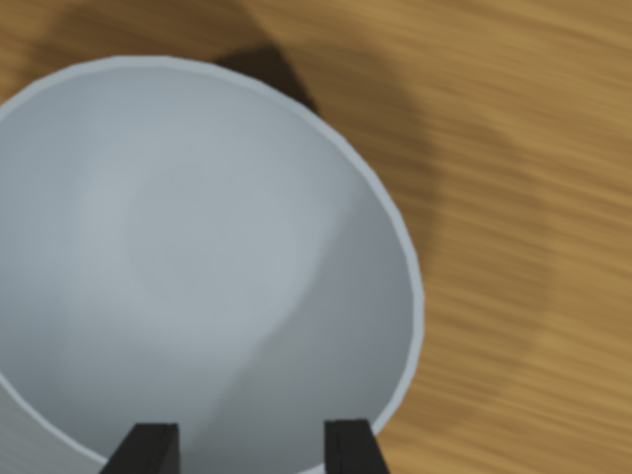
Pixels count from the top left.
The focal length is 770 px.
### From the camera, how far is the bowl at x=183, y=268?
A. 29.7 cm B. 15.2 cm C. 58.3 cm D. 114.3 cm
A

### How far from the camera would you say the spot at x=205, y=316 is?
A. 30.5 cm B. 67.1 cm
A

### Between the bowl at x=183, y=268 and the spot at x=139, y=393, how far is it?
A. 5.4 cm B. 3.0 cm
A

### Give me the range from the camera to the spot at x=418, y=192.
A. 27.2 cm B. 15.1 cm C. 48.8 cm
A

